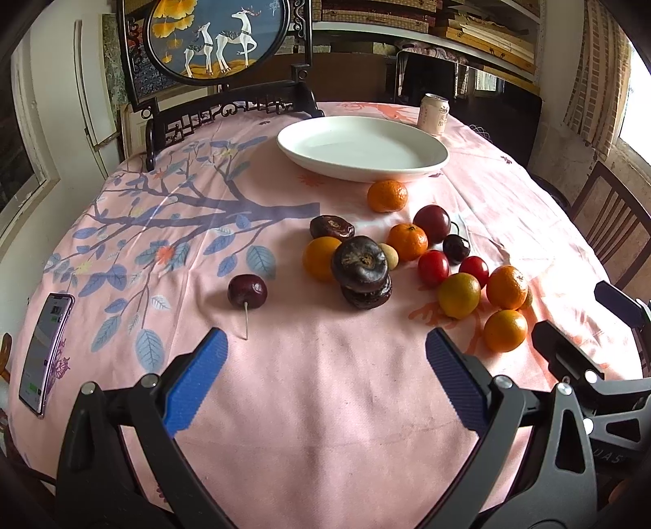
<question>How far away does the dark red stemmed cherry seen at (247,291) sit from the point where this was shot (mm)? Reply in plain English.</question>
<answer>Roughly 178mm.</answer>
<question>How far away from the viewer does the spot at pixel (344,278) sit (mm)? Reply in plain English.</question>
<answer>169mm from the camera.</answer>
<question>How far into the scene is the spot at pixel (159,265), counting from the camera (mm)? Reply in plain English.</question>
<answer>That's 217mm.</answer>
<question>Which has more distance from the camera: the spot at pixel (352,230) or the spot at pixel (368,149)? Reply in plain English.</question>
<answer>It would be the spot at pixel (368,149).</answer>
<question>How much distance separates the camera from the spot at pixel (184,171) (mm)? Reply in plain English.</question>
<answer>Its depth is about 351mm.</answer>
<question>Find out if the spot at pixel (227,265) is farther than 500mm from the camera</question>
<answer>no</answer>
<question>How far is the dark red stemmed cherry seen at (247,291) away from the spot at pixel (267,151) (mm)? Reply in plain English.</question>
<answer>Estimated: 273mm.</answer>
